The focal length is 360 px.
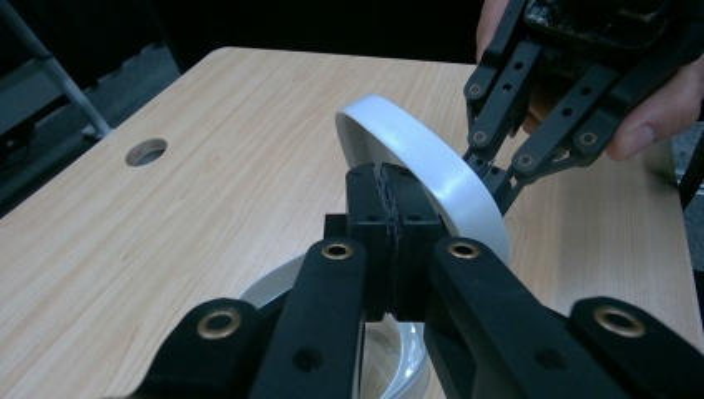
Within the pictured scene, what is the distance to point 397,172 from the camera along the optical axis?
0.11 meters

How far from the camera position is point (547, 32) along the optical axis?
0.16 meters

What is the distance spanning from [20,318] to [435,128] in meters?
0.40

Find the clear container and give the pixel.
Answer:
(391,353)

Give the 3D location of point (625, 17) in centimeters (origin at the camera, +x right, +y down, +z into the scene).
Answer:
(11.2, -7.4, 14.5)

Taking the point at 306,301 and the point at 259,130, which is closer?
the point at 306,301

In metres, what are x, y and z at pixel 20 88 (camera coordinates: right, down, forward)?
(-1.161, -0.387, 1.258)

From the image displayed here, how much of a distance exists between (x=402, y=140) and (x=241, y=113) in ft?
1.25

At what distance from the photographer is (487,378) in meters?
0.06

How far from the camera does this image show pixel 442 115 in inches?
15.09

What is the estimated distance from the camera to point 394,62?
18.61 inches

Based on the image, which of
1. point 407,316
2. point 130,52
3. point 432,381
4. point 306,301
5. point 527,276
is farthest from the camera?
point 130,52

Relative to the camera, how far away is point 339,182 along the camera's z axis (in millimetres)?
338

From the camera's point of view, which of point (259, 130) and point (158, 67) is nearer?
point (259, 130)

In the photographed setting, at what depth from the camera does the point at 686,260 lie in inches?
9.54

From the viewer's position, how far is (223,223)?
1.061 ft

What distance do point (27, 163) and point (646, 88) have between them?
1.92 m

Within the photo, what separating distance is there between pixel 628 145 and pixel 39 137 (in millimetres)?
2053
